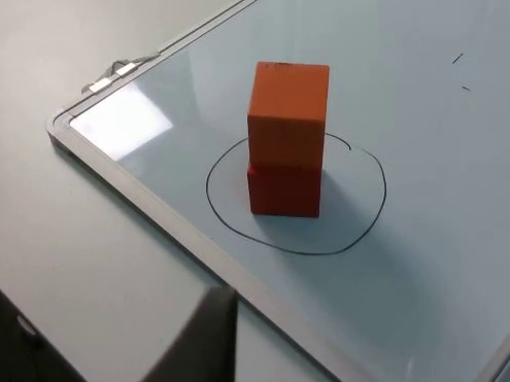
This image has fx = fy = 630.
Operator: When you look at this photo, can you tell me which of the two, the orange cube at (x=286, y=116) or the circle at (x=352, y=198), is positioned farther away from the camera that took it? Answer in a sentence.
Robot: For the orange cube at (x=286, y=116) versus the circle at (x=352, y=198), the deeper object is the circle.
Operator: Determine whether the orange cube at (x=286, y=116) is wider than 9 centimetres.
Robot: no
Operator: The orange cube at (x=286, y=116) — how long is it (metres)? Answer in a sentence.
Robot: The actual length of the orange cube at (x=286, y=116) is close to 0.067 metres.
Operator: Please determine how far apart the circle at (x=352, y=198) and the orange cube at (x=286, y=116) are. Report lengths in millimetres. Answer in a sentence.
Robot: Measured in 3D, the distance from the circle at (x=352, y=198) to the orange cube at (x=286, y=116) is 111 millimetres.
